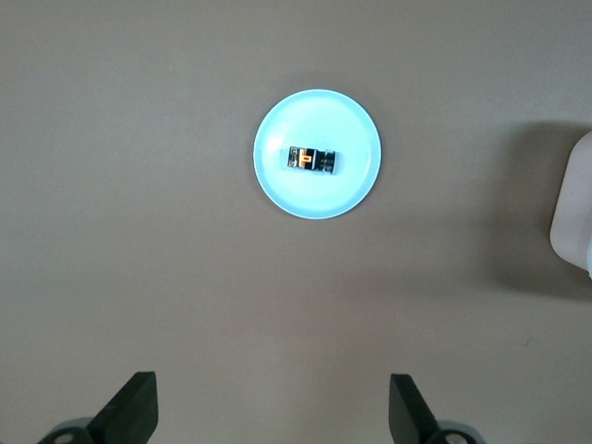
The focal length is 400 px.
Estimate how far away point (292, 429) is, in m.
0.68
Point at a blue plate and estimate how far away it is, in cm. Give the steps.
Pixel: (321, 119)
Edge pixels: (317, 90), (317, 218)
Apparent size = 218 - 90 = 128 px
Real size ~ 18.5 cm
Distance = focal length * real size / apparent size = 400 * 18.5 / 128 = 57.8 cm
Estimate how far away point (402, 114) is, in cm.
57.5
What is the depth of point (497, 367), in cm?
63.9
